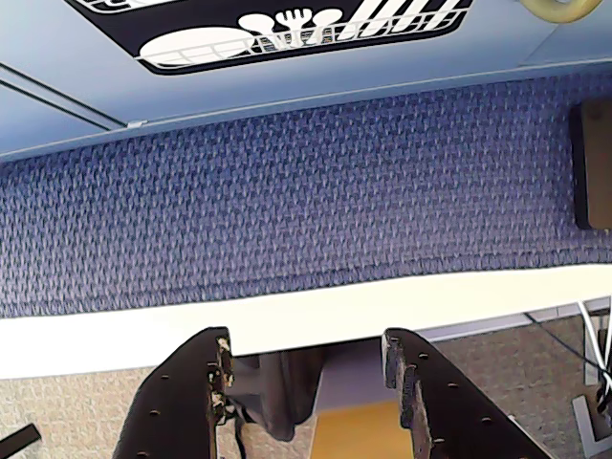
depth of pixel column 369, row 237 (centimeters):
24.5
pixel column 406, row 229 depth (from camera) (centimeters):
24.4
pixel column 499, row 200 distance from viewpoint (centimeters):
24.1
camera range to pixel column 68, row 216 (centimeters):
24.6
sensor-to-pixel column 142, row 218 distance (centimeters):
24.5
